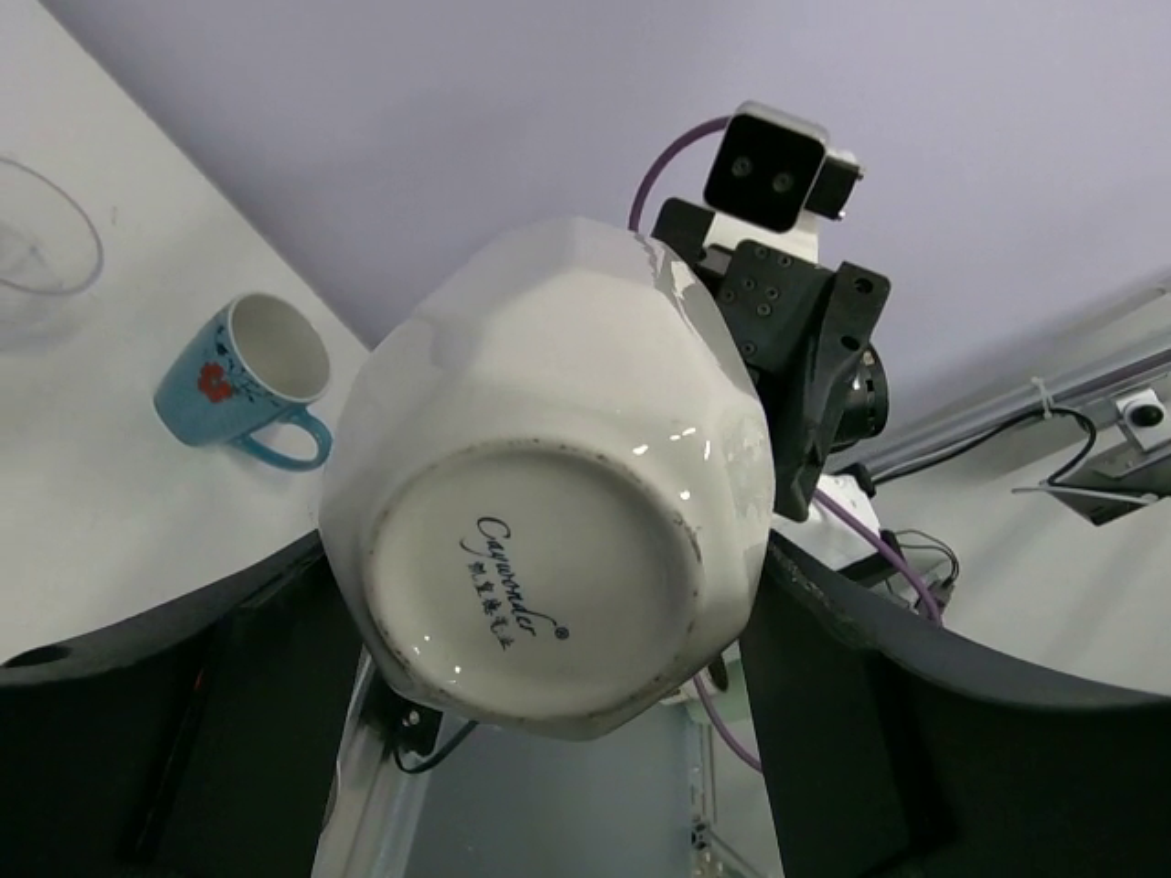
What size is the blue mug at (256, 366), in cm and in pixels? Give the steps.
Real size: about 11.1 cm
Edges: (236, 447), (274, 296)
Size in pixels = sqrt((274 - 236)^2 + (447 - 296)^2) = 156 px
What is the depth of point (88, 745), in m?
0.062
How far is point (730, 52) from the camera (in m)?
0.595
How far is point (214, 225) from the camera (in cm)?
61.6
